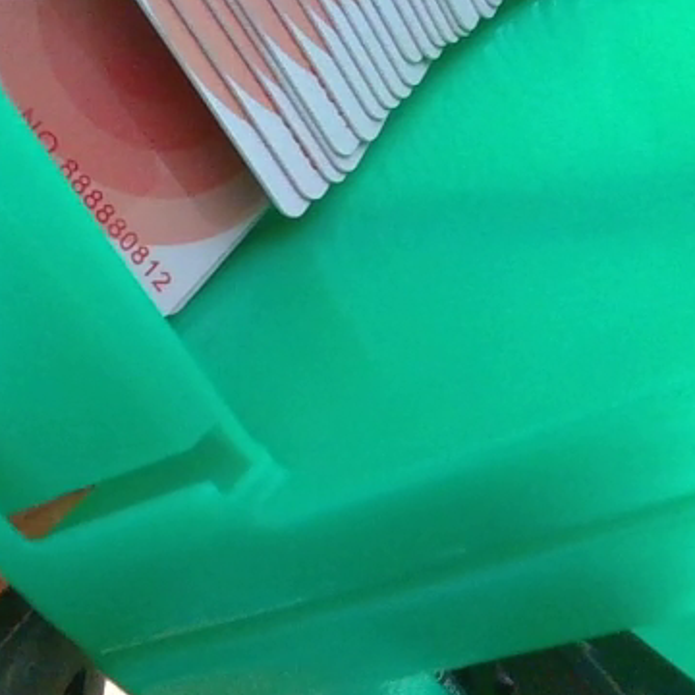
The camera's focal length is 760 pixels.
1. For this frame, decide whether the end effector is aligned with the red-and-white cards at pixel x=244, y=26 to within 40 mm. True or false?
false
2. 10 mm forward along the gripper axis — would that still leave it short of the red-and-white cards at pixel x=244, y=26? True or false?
true
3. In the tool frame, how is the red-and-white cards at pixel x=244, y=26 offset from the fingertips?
6 mm left, 65 mm up and 32 mm forward
